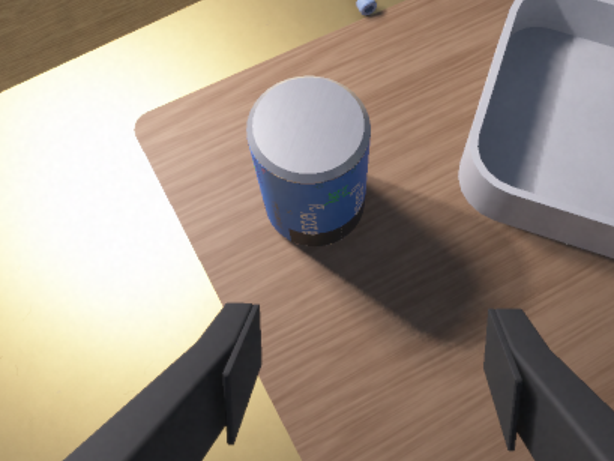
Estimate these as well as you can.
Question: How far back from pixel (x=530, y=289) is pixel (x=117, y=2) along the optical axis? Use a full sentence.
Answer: How much farther pixel (x=117, y=2) is than pixel (x=530, y=289) from the camera: 1.186 metres.

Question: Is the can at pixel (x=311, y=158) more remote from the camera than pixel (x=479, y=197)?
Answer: Nope.

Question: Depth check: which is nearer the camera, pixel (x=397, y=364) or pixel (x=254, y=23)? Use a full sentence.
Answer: For pixel (x=397, y=364) versus pixel (x=254, y=23), closer to the camera is pixel (x=397, y=364).

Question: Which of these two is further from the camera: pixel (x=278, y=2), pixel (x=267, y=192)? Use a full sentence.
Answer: Of the pair pixel (x=278, y=2) and pixel (x=267, y=192), the one farther out is pixel (x=278, y=2).

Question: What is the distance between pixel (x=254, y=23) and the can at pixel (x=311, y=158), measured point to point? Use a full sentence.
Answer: The vector from pixel (x=254, y=23) to the can at pixel (x=311, y=158) has a length of 0.228 metres.

